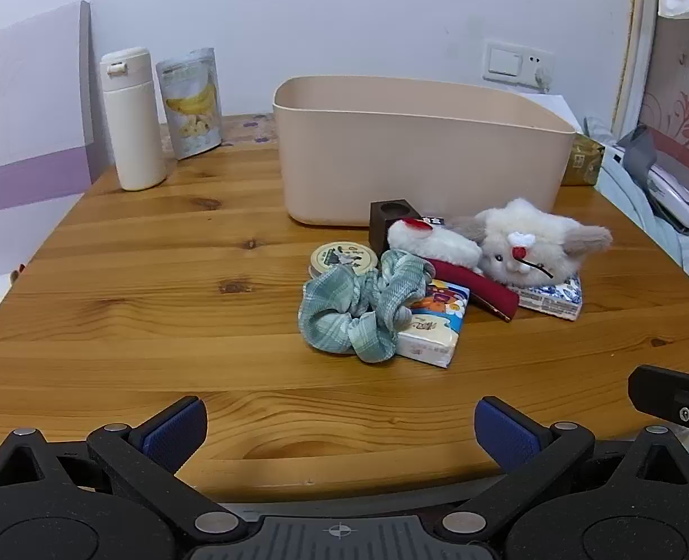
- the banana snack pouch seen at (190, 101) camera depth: 534 mm
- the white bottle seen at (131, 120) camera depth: 421 mm
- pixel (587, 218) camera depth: 452 mm
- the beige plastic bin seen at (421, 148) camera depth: 333 mm
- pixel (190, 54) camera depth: 515 mm
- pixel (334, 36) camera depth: 697 mm
